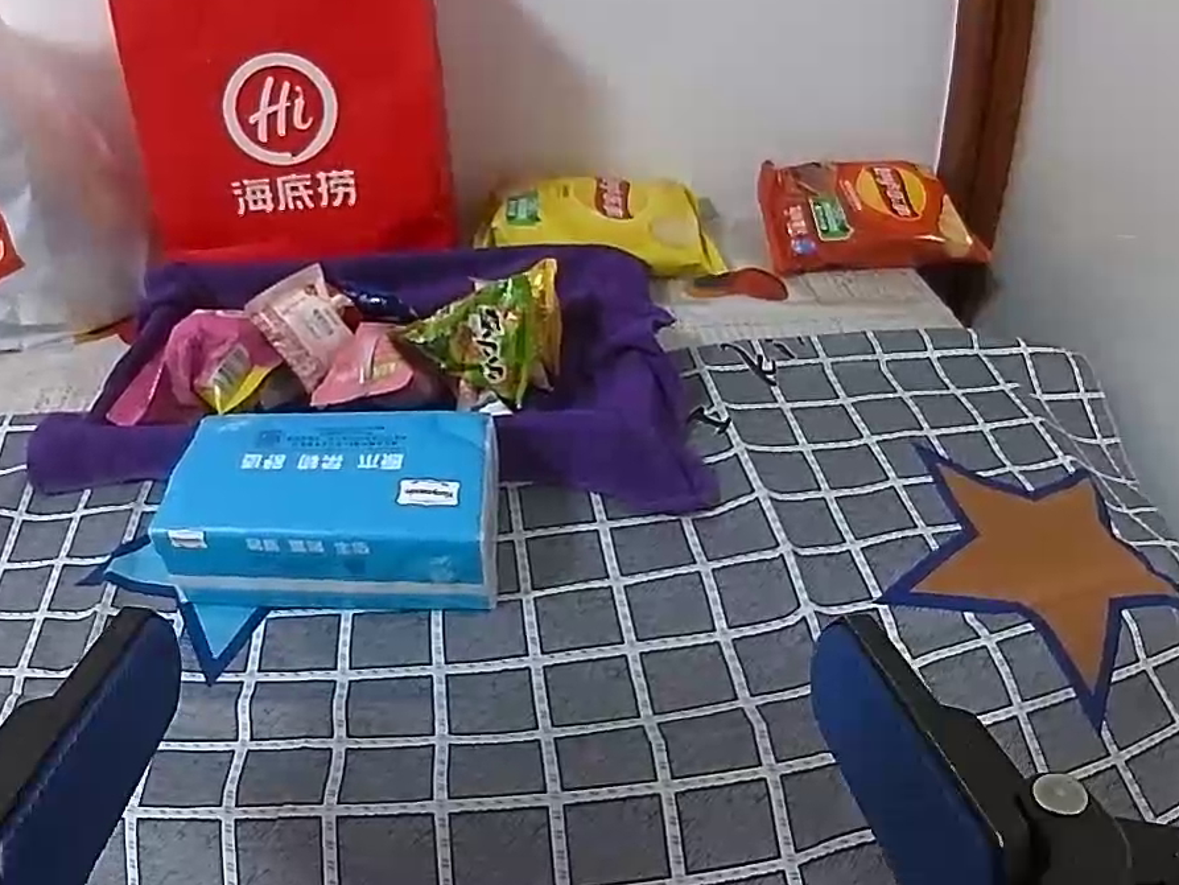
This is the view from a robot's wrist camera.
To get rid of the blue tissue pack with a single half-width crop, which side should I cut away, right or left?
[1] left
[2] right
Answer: 1
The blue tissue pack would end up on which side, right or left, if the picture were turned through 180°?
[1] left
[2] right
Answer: 2
